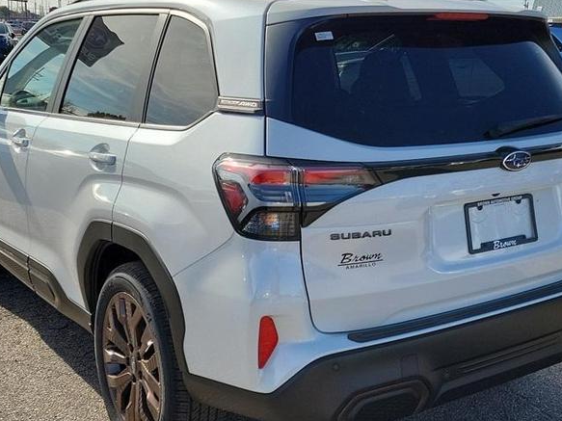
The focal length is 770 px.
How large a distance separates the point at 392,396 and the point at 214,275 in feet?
2.29

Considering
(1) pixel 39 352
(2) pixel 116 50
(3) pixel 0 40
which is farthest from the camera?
(3) pixel 0 40

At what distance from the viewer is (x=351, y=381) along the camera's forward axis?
242cm

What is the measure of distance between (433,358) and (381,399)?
226mm

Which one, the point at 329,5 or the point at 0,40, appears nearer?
the point at 329,5

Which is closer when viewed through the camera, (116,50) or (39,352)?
(116,50)

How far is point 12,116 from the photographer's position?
411 centimetres

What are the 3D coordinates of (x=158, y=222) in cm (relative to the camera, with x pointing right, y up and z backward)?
(-43, -4, -272)

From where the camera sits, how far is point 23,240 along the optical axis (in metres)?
3.97

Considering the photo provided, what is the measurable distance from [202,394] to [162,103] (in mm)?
1090

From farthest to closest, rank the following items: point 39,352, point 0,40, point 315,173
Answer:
point 0,40 → point 39,352 → point 315,173

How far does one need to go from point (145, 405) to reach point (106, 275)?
609 mm

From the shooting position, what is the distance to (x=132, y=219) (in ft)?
9.38

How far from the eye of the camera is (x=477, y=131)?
8.84 ft

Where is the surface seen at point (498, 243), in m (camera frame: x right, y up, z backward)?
(0.78, -0.12, -2.71)

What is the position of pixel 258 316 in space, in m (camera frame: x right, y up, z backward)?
(-0.07, -0.33, -2.40)

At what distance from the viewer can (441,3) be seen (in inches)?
116

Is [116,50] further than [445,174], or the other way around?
[116,50]

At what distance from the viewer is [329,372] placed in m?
2.41

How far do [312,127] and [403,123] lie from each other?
338mm

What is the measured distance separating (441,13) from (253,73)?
773mm

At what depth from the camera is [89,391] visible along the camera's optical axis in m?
3.72

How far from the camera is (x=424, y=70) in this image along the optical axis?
2.71m
